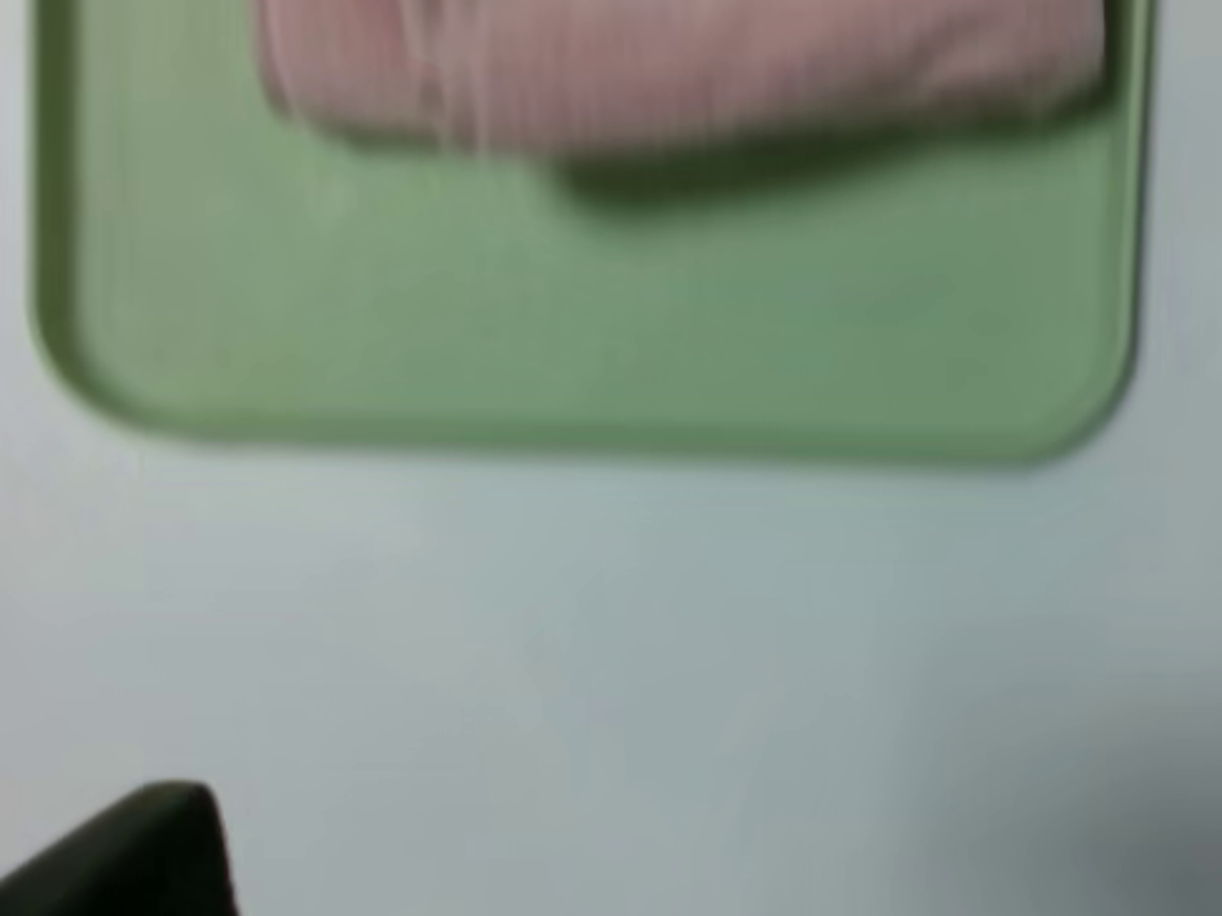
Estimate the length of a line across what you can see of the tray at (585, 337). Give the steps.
Actual size ≈ 27.4 cm
Edge pixels: (33, 179), (1142, 179)
Apparent size = 1142 - 33 = 1109 px
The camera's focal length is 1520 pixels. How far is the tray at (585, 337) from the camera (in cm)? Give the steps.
Depth = focal length · actual size / apparent size = 1520 · 27.4 / 1109 = 37.6 cm
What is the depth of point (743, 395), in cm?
38.3
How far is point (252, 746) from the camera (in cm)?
39.5
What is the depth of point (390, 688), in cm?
39.3
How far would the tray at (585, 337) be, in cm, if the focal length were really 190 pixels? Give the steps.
Depth = focal length · actual size / apparent size = 190 · 27.4 / 1109 = 4.7 cm
